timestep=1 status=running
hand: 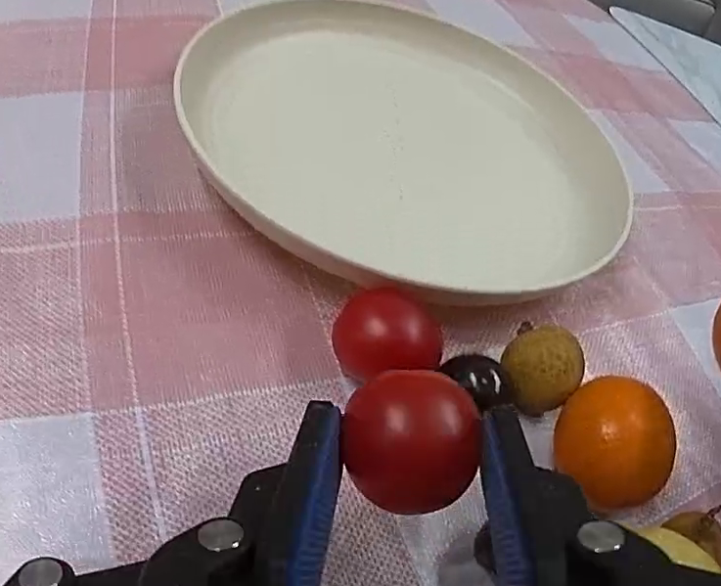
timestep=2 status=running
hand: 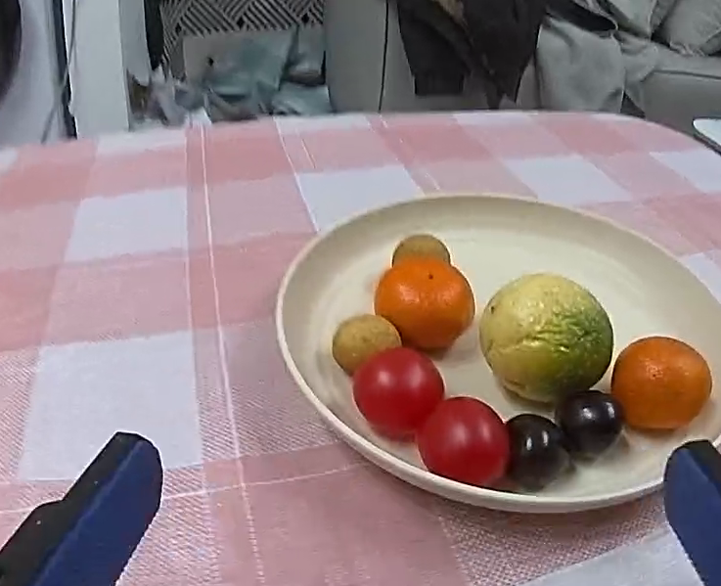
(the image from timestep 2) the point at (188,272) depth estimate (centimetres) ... 33.8
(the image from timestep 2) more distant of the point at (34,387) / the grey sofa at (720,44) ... grey sofa at (720,44)
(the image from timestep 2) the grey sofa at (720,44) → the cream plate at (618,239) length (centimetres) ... 139.0
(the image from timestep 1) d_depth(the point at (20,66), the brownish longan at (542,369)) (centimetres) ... 6.9
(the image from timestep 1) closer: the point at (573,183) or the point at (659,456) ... point at (659,456)
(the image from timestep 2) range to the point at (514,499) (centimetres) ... 18.4
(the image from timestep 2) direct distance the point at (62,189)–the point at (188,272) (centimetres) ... 17.2
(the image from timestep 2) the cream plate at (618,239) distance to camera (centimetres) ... 35.1
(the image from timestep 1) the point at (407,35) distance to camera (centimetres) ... 36.0
